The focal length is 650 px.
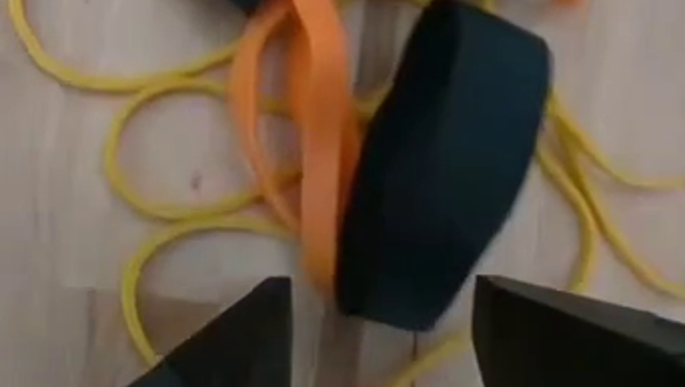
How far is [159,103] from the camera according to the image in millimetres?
109

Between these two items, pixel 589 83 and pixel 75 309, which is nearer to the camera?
pixel 75 309

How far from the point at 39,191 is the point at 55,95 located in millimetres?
16

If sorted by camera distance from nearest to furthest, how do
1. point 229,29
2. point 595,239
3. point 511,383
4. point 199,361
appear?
1. point 199,361
2. point 511,383
3. point 229,29
4. point 595,239

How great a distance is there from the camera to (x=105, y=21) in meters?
0.107

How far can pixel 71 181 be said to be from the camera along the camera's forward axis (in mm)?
103

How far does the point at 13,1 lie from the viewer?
0.331 ft

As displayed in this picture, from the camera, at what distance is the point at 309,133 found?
107mm

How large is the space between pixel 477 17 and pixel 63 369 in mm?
88

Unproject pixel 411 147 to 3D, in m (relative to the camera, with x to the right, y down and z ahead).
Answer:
(0.011, -0.007, 0.104)

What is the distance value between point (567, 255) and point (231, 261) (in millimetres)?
71

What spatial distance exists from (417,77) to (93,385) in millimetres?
73

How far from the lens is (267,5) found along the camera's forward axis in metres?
0.106

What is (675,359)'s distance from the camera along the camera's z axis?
0.062m

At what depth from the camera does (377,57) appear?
12.4 centimetres

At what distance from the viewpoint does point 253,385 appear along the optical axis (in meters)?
0.071

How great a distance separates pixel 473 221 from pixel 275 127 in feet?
0.125

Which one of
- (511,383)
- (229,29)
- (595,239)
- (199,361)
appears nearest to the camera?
(199,361)

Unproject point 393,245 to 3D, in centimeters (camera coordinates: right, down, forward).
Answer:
(0.8, 0.8, 10.3)

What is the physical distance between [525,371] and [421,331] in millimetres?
25

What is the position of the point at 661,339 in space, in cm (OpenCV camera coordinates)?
(3.3, 1.5, 6.8)

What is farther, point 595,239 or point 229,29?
point 595,239

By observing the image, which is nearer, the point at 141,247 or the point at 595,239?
the point at 141,247
